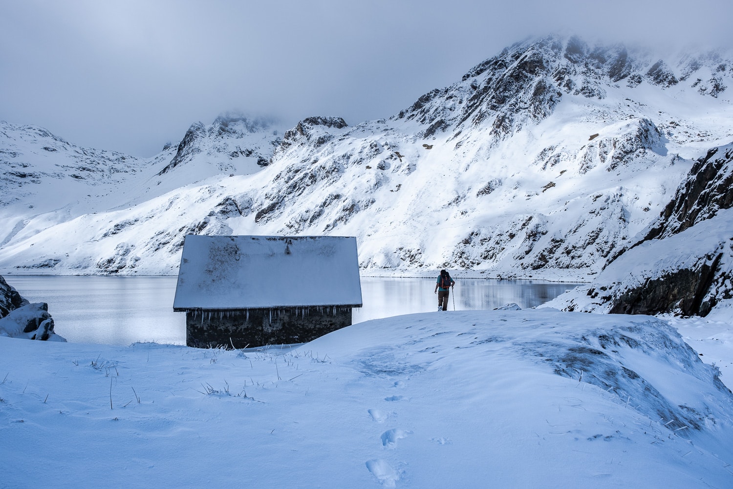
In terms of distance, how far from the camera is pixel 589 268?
51781 millimetres

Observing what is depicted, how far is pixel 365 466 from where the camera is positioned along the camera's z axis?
305 centimetres

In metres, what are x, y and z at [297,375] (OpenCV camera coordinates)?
(-0.98, 1.88, 5.32)

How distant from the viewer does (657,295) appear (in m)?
15.8

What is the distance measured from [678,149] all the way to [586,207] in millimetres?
27987

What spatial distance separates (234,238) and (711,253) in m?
21.8

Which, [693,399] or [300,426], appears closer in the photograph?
[300,426]

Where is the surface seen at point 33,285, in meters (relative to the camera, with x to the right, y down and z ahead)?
(-55.31, 6.79, 61.84)

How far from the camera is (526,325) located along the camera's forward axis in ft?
32.2

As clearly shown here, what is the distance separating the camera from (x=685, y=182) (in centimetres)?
2202

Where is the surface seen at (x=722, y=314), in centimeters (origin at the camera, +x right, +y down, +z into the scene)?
(1256, 246, 1313)

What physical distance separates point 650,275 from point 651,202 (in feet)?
155

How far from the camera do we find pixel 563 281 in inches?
2025

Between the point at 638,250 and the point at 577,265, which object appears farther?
the point at 577,265

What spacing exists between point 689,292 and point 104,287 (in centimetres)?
6931

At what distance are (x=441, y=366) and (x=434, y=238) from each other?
69844mm

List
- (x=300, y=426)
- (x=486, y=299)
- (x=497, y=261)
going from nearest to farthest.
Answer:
(x=300, y=426)
(x=486, y=299)
(x=497, y=261)

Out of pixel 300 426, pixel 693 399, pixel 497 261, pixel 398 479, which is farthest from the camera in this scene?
pixel 497 261

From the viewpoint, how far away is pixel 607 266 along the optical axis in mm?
21844

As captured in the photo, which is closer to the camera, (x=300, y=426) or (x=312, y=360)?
(x=300, y=426)

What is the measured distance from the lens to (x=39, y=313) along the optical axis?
14.9 metres

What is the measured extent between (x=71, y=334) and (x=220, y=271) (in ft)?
37.5

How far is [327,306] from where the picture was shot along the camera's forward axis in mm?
19172
